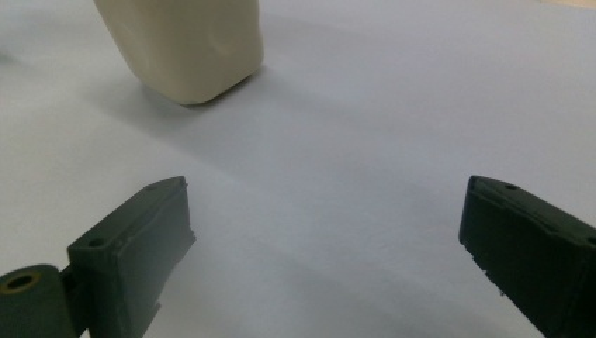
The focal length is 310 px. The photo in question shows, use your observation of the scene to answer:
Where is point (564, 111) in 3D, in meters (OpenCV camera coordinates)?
(0.166, -0.035, 0.189)

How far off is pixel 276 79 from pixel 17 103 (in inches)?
7.58

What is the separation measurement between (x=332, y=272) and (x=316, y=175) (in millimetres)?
54

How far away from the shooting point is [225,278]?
0.130m

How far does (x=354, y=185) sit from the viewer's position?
15.9 centimetres

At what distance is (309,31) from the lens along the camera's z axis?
27.6 centimetres

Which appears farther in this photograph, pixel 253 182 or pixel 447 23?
pixel 447 23

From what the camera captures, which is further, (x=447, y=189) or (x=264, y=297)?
(x=447, y=189)

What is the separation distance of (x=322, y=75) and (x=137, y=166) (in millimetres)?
141

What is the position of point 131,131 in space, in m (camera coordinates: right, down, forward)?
(-0.107, -0.024, 0.196)

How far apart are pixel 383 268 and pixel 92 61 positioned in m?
0.284

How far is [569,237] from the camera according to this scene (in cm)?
6.1

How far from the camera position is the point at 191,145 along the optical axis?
7.28 inches

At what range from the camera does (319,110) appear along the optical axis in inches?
7.92

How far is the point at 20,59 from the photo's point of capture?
26.9 cm

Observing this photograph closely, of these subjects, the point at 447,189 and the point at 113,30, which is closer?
the point at 447,189

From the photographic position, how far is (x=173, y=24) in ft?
0.527
